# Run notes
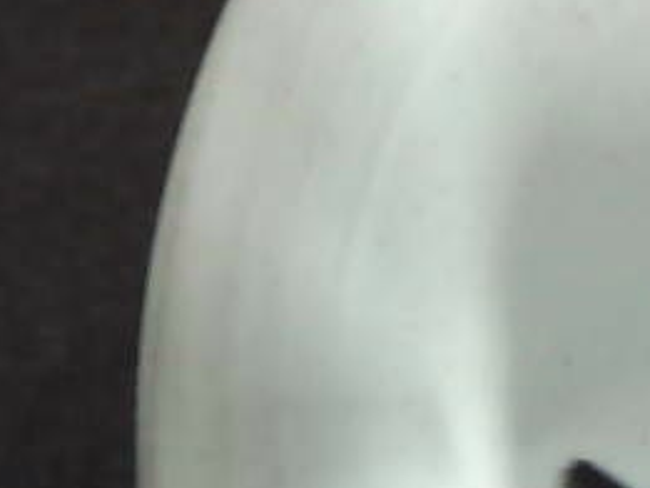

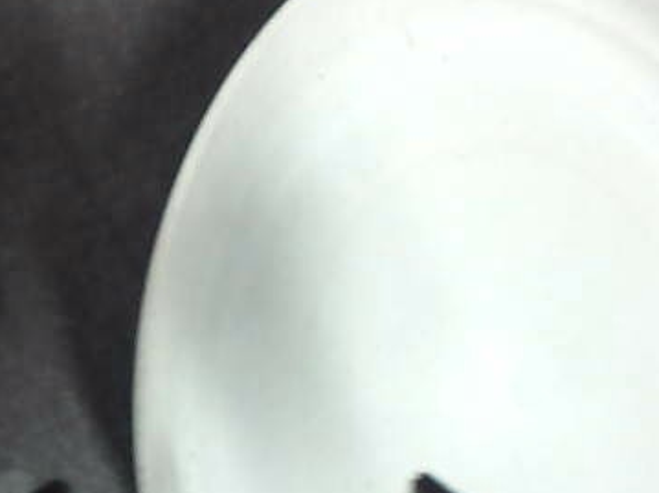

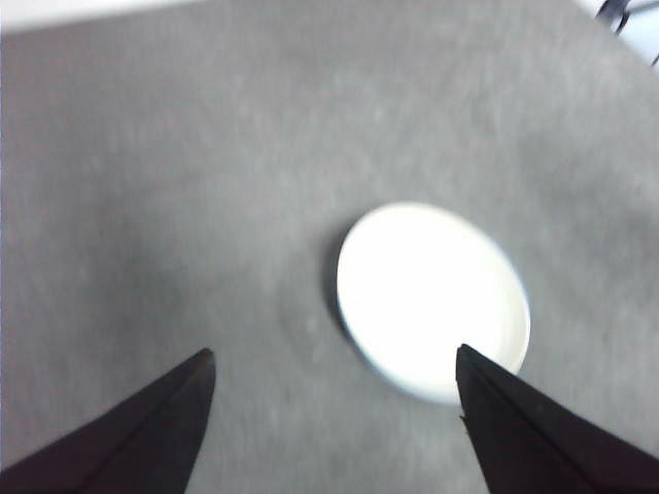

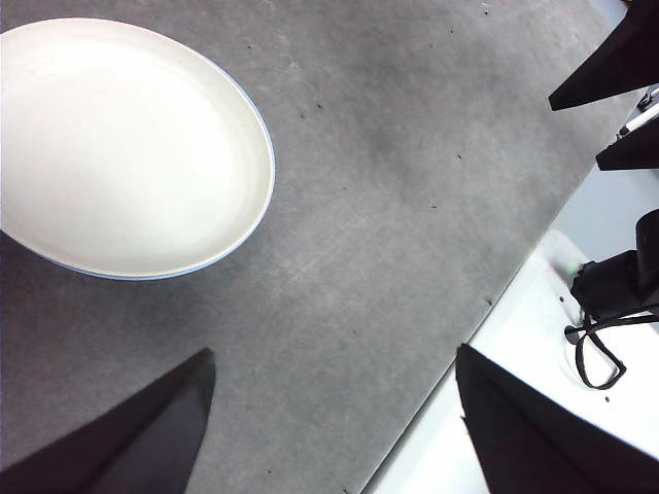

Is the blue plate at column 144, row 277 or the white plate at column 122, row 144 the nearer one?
The blue plate.
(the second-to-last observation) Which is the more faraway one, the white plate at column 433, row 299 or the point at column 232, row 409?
The white plate at column 433, row 299.
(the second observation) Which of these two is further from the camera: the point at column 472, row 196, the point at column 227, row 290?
The point at column 472, row 196.
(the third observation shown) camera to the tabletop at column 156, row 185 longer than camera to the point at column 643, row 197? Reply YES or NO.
NO.
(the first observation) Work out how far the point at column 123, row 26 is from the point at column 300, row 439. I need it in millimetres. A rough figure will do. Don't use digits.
Fifty-two millimetres.
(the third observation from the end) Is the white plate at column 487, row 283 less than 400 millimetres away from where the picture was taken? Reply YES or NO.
YES.
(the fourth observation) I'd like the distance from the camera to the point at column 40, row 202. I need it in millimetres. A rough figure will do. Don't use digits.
Three hundred two millimetres.
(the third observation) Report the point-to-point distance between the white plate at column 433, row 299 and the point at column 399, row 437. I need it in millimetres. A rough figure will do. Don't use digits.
One hundred forty-three millimetres.
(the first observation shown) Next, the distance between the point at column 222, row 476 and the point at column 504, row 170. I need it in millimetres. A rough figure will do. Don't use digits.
Forty-nine millimetres.
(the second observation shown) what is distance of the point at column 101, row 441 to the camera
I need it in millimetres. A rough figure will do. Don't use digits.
One hundred sixty-five millimetres.
